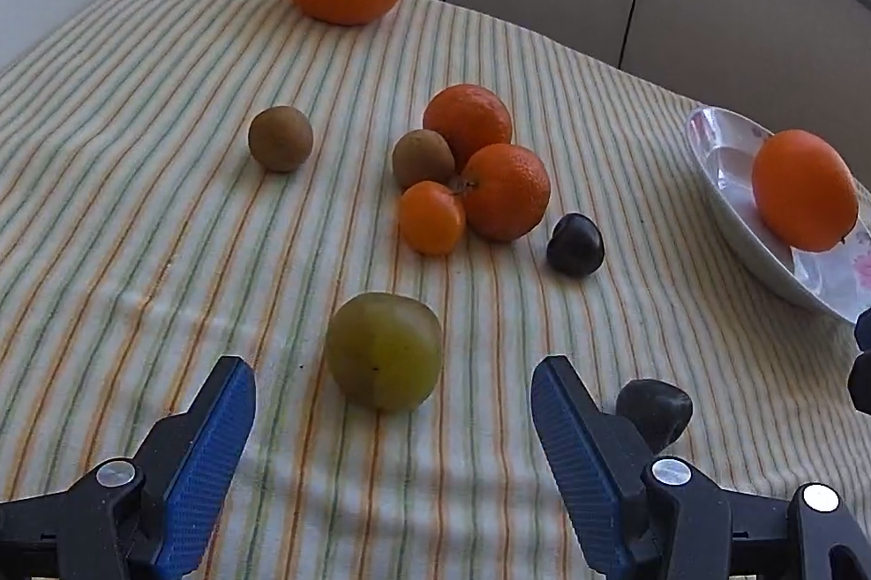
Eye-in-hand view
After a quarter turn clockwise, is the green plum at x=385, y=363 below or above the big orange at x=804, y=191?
Above.

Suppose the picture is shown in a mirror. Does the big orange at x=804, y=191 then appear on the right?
No.

